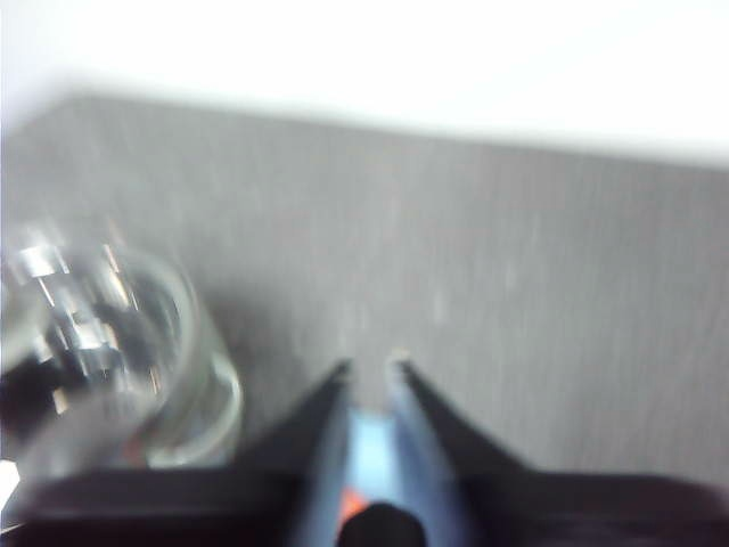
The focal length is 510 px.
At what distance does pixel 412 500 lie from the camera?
10.5 cm

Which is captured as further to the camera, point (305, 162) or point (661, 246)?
point (305, 162)

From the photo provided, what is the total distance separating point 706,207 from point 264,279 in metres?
0.517

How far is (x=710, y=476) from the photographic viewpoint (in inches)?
15.18

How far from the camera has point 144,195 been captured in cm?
69.6

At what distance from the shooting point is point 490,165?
68.9cm

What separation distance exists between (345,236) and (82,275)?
28.7cm

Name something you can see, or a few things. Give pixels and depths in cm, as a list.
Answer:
- plate (370, 446): 41.0 cm

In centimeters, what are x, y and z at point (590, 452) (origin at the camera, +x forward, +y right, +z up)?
(40.6, 17.0, -14.2)

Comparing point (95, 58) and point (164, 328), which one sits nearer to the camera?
point (164, 328)

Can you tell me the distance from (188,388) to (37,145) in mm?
688

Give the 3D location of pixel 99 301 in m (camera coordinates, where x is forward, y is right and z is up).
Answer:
(0.416, -0.221, -0.024)

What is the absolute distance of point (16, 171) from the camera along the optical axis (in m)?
0.757

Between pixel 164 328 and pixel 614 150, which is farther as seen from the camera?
pixel 614 150

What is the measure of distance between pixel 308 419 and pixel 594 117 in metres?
0.703

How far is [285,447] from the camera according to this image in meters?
0.085

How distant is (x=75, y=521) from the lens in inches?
2.04

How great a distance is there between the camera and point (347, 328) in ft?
1.679
